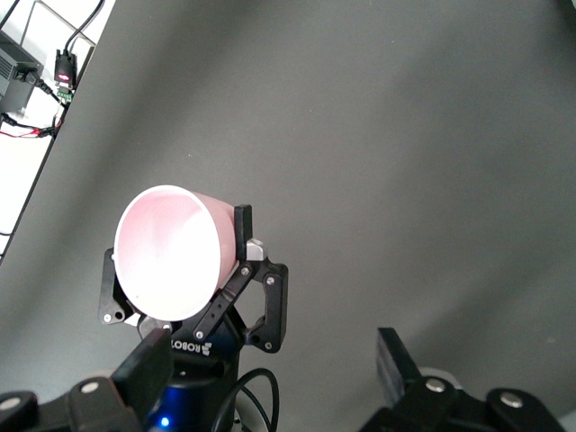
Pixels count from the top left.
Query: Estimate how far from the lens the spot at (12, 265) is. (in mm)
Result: 854 millimetres
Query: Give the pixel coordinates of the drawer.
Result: not in view
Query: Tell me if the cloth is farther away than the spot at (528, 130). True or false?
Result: cloth not visible
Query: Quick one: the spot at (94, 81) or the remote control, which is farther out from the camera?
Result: not in view
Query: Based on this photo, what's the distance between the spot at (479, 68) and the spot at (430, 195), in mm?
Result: 210 millimetres
